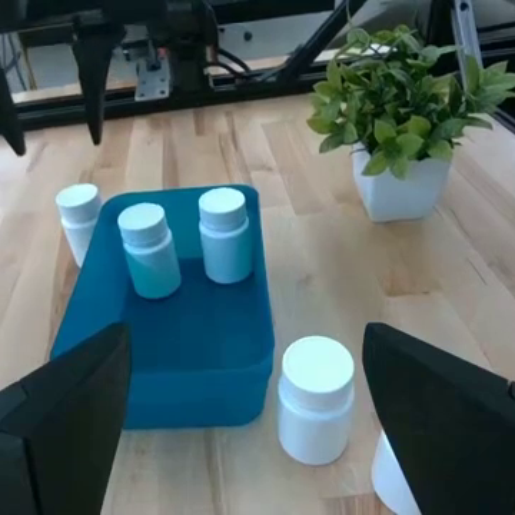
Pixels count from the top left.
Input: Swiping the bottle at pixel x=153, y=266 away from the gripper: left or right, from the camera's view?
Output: left
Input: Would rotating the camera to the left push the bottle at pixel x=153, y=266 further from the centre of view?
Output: no
